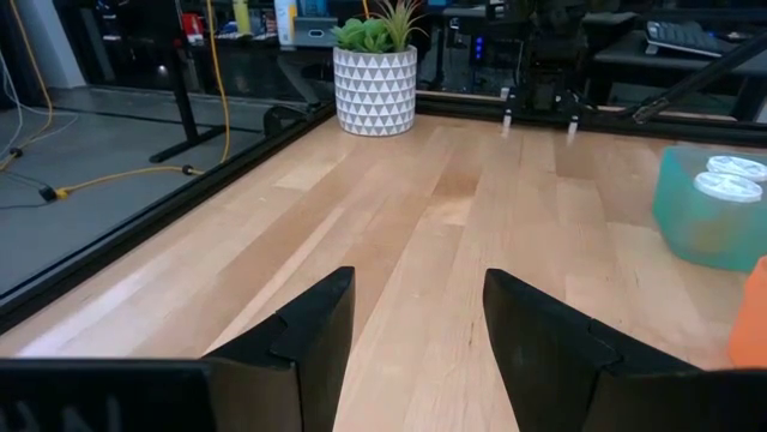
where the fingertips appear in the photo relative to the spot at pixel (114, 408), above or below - Above.
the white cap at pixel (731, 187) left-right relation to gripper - Right.
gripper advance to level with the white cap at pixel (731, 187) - 21.5 centimetres.
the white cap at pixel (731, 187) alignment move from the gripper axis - 27.7 centimetres right / 2.9 centimetres down.
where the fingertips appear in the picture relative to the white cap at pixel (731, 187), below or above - Below.
